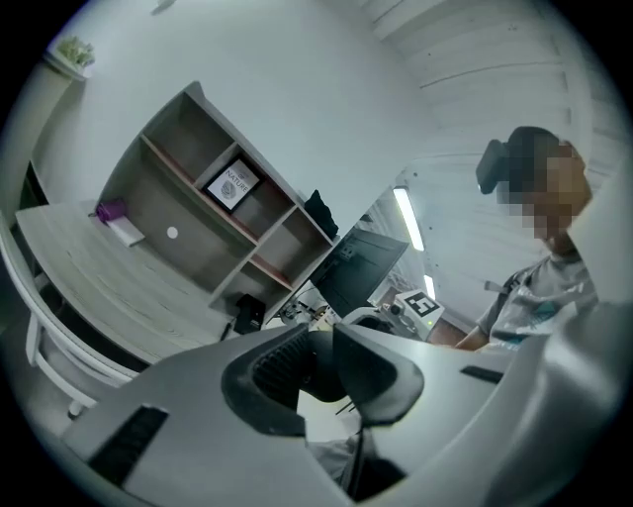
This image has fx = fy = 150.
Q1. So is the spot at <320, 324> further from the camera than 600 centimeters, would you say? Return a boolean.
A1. false

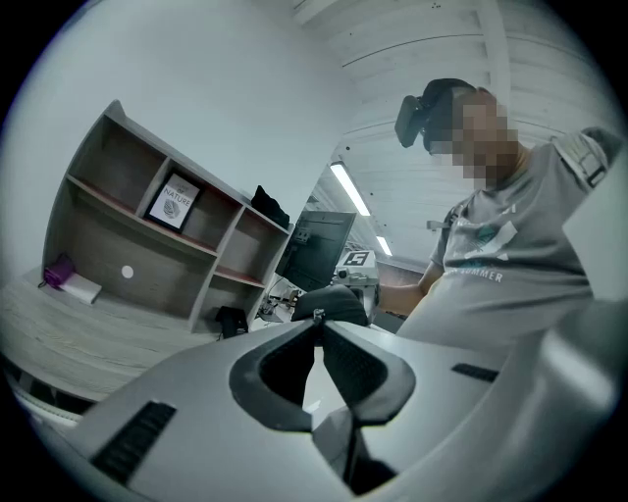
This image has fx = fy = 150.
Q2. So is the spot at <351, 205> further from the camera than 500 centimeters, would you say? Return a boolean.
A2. false

